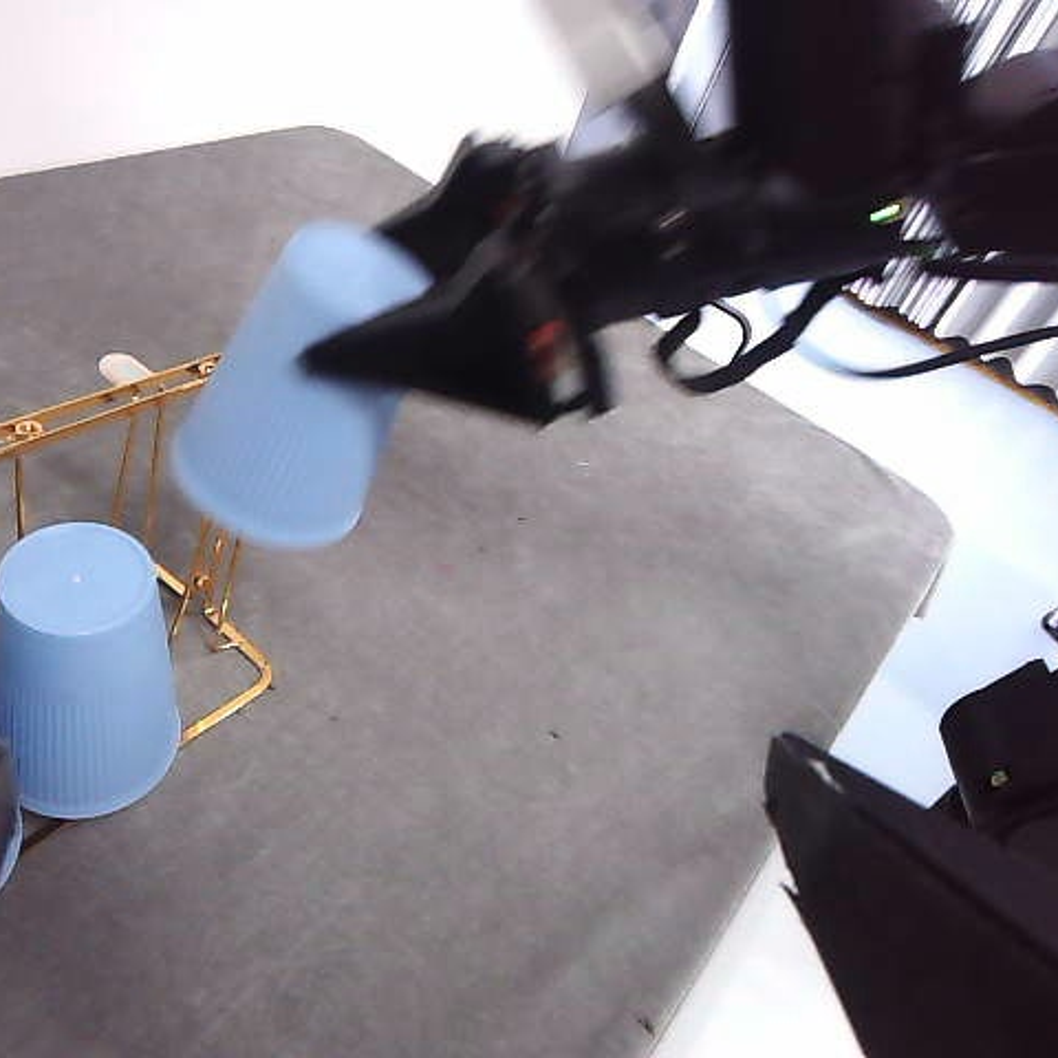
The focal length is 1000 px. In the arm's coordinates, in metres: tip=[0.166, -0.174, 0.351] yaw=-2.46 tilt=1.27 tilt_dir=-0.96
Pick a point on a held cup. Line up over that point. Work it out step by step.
Held cup: pixel (289, 397)
Spot straight below the gripper: below the picture
Error right in the picture: about -0.018 m
Error up in the picture: about 0.218 m
Picture right, in the arm's axes = (cos(yaw), sin(yaw)) = (cos(-2.46), sin(-2.46)) = (-0.777, -0.630)
Picture up, in the arm's axes = (-sin(yaw), cos(yaw)) = (0.630, -0.777)
Move = error right * picture right + error up * picture up = -0.018 * (-0.777, -0.630) + 0.218 * (0.630, -0.777) = (0.151, -0.158) m
Goal = tip + move = (0.166, -0.174) + (0.151, -0.158) = (0.317, -0.332) m
Length of the move = sqrt(0.151^2 + (-0.158)^2) = 0.219 m
Lined up to begin with (within 0.02 m)? 0.219 >= 0.02, so no
